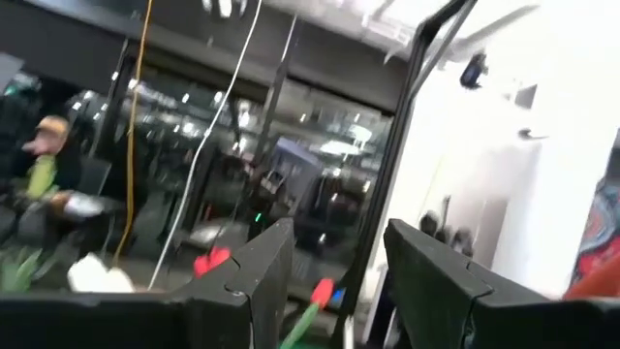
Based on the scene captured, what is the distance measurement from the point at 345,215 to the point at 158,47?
8.375ft

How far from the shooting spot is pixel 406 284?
0.086 metres

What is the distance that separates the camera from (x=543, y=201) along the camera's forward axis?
2636 mm

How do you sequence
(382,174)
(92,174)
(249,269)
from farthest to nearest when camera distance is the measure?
(92,174) → (382,174) → (249,269)

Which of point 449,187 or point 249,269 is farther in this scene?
point 449,187

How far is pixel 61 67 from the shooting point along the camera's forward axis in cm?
291.4

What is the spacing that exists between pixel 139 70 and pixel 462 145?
10.661ft

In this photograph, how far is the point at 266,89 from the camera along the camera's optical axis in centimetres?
321.0

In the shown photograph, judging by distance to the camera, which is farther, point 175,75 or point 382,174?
point 175,75

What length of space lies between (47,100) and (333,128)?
2759 millimetres

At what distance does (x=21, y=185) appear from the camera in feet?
6.438

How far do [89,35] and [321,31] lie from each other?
2.221 metres

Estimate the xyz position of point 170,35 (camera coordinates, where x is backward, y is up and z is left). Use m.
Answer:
(-3.024, 1.381, 1.388)

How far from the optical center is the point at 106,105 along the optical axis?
9.963 feet

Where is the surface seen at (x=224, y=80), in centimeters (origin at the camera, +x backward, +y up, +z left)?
(-315.3, 97.3, 89.3)

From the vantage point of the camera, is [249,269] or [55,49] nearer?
[249,269]

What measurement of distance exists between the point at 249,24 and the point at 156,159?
5.474ft

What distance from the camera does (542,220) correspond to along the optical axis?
2.635 m

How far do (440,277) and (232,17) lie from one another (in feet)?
11.573

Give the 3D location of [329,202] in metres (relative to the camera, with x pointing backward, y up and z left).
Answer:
(-3.457, -0.270, -0.187)

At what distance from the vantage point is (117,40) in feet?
9.857

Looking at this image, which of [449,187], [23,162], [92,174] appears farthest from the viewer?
[449,187]

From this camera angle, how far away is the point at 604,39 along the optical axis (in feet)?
6.760
